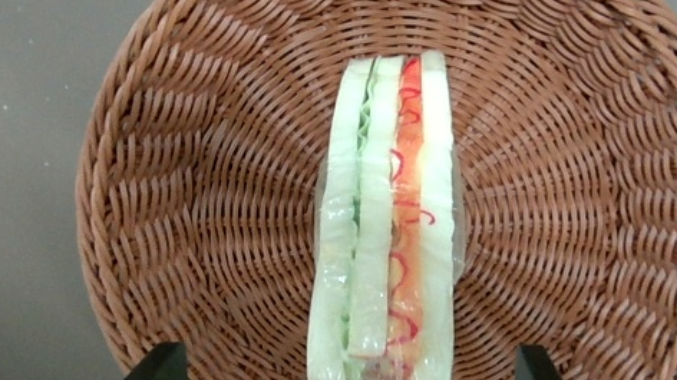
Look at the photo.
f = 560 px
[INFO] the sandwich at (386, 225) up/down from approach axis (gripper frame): up by 3 cm
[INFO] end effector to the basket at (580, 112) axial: 12 cm
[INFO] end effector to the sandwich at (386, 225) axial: 4 cm
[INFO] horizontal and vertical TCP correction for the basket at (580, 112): right by 10 cm / up by 6 cm
